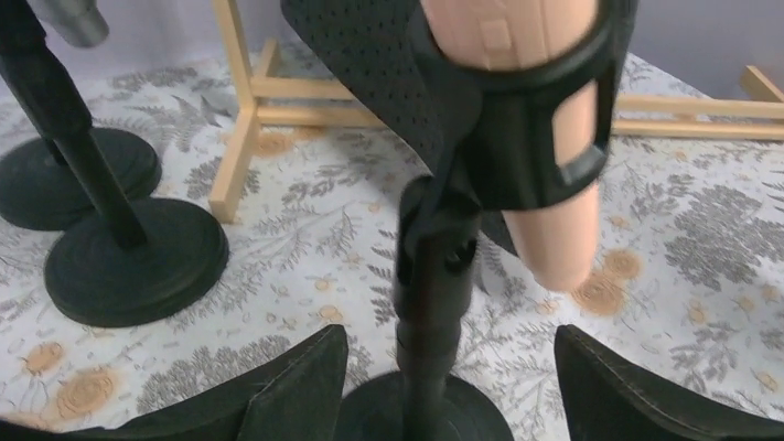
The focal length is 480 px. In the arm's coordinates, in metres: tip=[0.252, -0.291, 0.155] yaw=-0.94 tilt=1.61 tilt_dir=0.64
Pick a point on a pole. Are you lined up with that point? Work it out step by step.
Pole: pixel (431, 331)
Where the gripper would land if lowered straight down: (452, 329)
Offset right in the picture ≈ -0.007 m
Offset up in the picture ≈ -0.004 m
Picture right, in the arm's axes = (cos(yaw), sin(yaw)) = (cos(-0.94), sin(-0.94)) = (0.590, -0.808)
Picture up, in the arm's axes = (-sin(yaw), cos(yaw)) = (0.808, 0.590)
Move = offset right × picture right + offset up × picture up = -0.007 × (0.590, -0.808) + (-0.004) × (0.808, 0.590) = (-0.007, 0.003) m
New position = tip + move = (0.252, -0.291) + (-0.007, 0.003) = (0.245, -0.288) m
Length of the move = √((-0.007)² + 0.003²) = 0.008 m
Lined up (within 0.02 m)? 0.008 < 0.02, so yes
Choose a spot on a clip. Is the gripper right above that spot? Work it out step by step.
Clip: pixel (530, 121)
Where the gripper would land if lowered straight down: (452, 329)
Offset right in the picture ≈ 0.008 m
Offset up in the picture ≈ 0.000 m
Picture right, in the arm's axes = (cos(yaw), sin(yaw)) = (cos(-0.94), sin(-0.94)) = (0.590, -0.808)
Picture up, in the arm's axes = (-sin(yaw), cos(yaw)) = (0.808, 0.590)
Move = offset right × picture right + offset up × picture up = 0.008 × (0.590, -0.808) + 0.000 × (0.808, 0.590) = (0.005, -0.006) m
New position = tip + move = (0.252, -0.291) + (0.005, -0.006) = (0.257, -0.297) m
Length of the move = √(0.005² + (-0.006)²) = 0.008 m
Lined up (within 0.02 m)? 0.008 < 0.02, so yes
